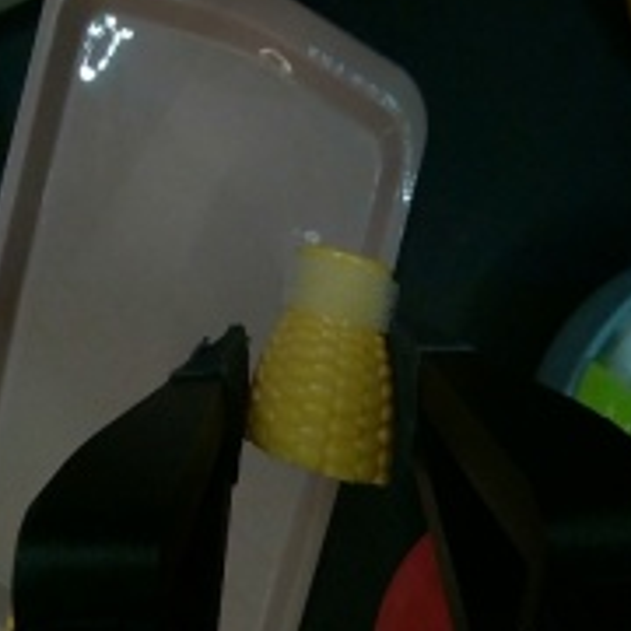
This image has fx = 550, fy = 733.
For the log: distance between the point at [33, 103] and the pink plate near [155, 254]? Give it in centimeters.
6.1 cm.

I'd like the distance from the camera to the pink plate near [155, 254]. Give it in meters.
0.212 m.

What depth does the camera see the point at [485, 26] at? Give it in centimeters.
20.7 cm.

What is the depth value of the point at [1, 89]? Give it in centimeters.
20.5 cm.

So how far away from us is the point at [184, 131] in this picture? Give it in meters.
0.208 m.

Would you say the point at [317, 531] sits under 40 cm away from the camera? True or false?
True.

